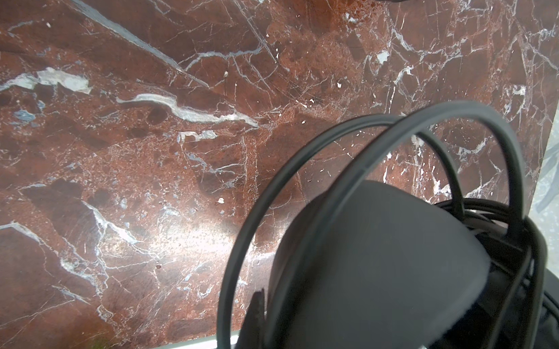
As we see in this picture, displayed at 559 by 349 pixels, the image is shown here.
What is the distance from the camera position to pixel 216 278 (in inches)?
9.86

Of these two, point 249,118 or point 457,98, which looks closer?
point 249,118

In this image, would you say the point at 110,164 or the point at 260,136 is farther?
the point at 260,136

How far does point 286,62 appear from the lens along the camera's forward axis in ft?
0.815

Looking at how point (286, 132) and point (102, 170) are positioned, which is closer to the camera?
point (102, 170)

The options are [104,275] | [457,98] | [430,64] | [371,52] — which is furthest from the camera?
[457,98]

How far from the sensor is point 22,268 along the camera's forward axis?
0.580ft

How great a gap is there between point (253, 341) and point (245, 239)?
0.125 ft

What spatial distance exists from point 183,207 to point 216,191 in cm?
3.5

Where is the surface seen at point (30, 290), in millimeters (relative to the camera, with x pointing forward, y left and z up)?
(181, 208, -91)

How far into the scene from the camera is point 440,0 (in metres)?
0.334

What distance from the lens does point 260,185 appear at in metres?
0.257

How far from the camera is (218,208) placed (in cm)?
23.9

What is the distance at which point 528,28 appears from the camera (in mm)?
445

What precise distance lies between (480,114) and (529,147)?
25.69 inches

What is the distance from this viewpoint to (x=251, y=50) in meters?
0.230

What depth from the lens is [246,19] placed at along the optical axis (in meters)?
0.223

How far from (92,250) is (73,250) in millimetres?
14

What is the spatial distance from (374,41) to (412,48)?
71 millimetres

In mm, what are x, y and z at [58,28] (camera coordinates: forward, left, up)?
(166, 167, 103)

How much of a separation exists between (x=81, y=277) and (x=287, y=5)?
31.5cm

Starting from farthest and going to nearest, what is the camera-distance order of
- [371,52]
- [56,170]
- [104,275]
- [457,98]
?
[457,98] → [371,52] → [104,275] → [56,170]

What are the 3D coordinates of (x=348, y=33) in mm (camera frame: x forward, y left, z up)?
(276, -82, 158)
